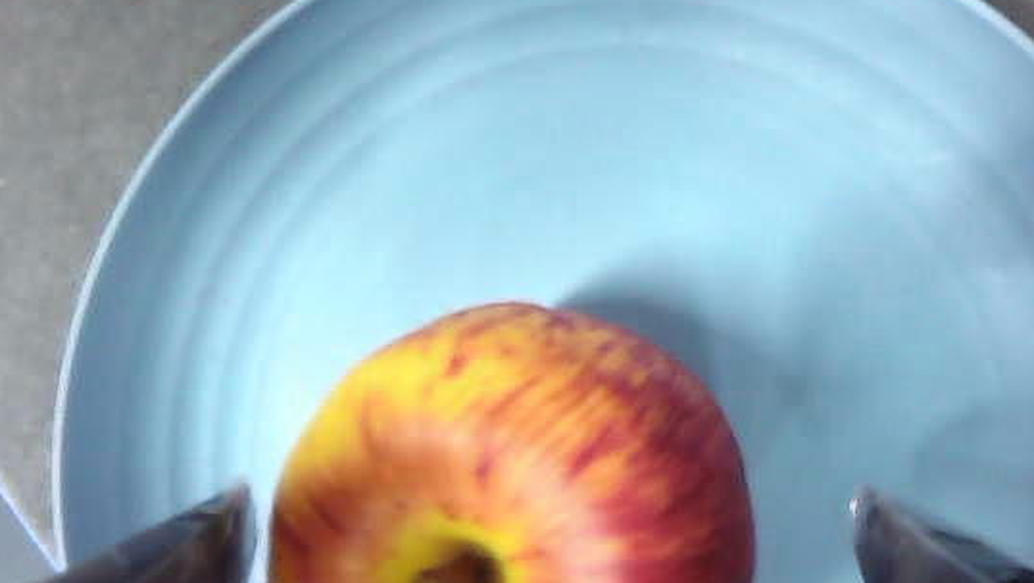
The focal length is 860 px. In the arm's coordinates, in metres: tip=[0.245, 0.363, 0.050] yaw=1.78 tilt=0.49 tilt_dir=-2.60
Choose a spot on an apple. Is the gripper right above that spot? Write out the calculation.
Apple: pixel (514, 537)
Spot straight below the gripper: (560, 509)
Gap right in the picture ≈ 0.000 m
Gap up in the picture ≈ 0.000 m
Picture right, in the arm's axes = (cos(yaw), sin(yaw)) = (cos(1.78), sin(1.78)) = (-0.208, 0.978)
Picture up, in the arm's axes = (-sin(yaw), cos(yaw)) = (-0.978, -0.208)
Move = gap right · picture right + gap up · picture up = 0.000 · (-0.208, 0.978) + 0.000 · (-0.978, -0.208) = (0.000, 0.000) m
Goal = tip + move = (0.245, 0.363) + (0.000, 0.000) = (0.245, 0.363) m
Distance to move = √(0.000² + 0.000²) = 0.000 m
Lined up (within 0.02 m)? 0.000 < 0.02, so yes
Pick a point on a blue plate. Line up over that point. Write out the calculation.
Blue plate: pixel (713, 124)
Spot straight below the gripper: (560, 509)
Gap right in the picture ≈ 0.024 m
Gap up in the picture ≈ 0.069 m
Picture right, in the arm's axes = (cos(yaw), sin(yaw)) = (cos(1.78), sin(1.78)) = (-0.208, 0.978)
Picture up, in the arm's axes = (-sin(yaw), cos(yaw)) = (-0.978, -0.208)
Move = gap right · picture right + gap up · picture up = 0.024 · (-0.208, 0.978) + 0.069 · (-0.978, -0.208) = (-0.072, 0.009) m
Goal = tip + move = (0.245, 0.363) + (-0.072, 0.009) = (0.173, 0.372) m
Distance to move = √((-0.072)² + 0.009²) = 0.073 m
Lined up before moving (within 0.02 m)? 0.073 ≥ 0.02, so no
